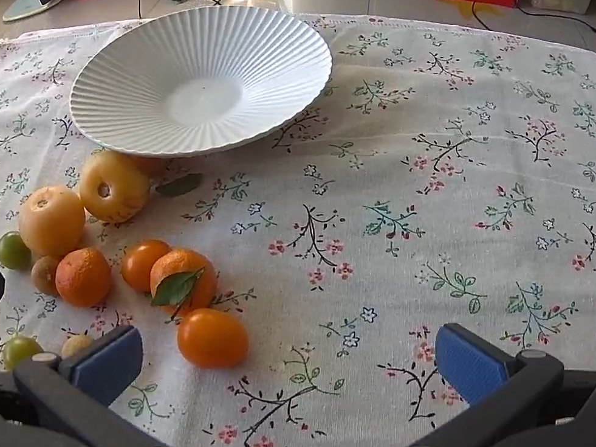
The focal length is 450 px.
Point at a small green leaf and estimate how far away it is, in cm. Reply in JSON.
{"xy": [189, 182], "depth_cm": 32.7}
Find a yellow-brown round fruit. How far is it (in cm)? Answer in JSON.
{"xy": [50, 215], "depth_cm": 27.4}
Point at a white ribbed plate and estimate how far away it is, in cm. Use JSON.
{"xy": [195, 81], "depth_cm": 38.5}
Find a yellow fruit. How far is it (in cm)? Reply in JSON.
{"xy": [115, 188], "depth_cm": 28.6}
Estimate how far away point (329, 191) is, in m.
0.306
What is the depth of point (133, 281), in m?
0.267
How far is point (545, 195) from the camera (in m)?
0.290
